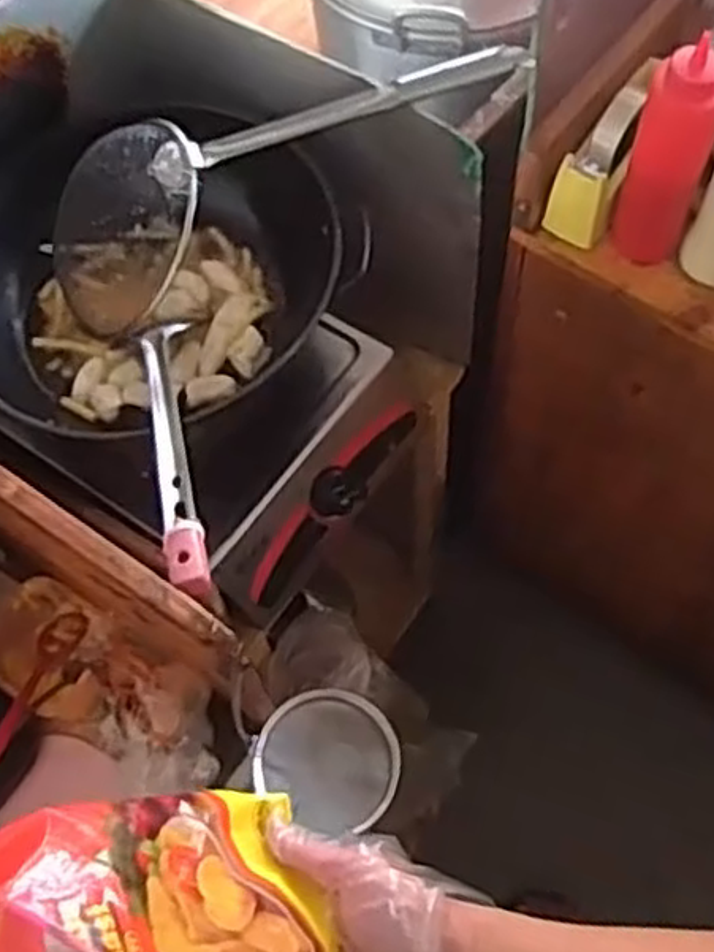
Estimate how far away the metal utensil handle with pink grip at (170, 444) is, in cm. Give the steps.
Endpoints: (161, 325), (186, 593)
True span ≈ 20.2 cm
Apparent span = sqrt((186 - 161)^2 + (593 - 325)^2) = 269 px
Focal length ≈ 1000 px
Distance = focal length * true span / apparent span = 1000 * 20.2 / 269 = 75.1 cm
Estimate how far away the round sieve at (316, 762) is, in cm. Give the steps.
Endpoints: (249, 762), (402, 762)
True span ≈ 12.2 cm
Apparent span = 402 - 249 = 153 px
Distance = focal length * true span / apparent span = 1000 * 12.2 / 153 = 79.7 cm
